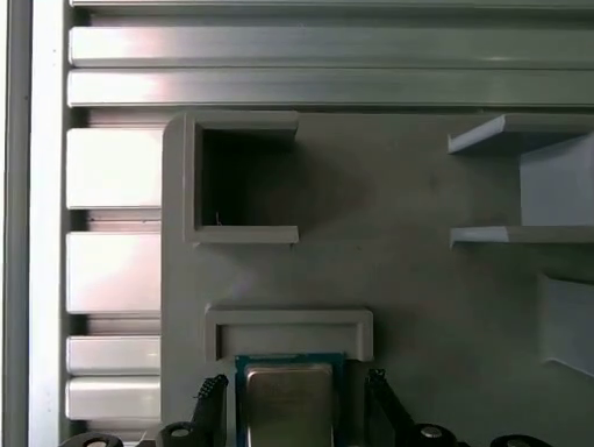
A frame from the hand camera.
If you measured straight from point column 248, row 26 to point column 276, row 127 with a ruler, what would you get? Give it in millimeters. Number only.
67

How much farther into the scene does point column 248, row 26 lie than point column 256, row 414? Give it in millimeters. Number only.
24

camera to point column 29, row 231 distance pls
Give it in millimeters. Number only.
172

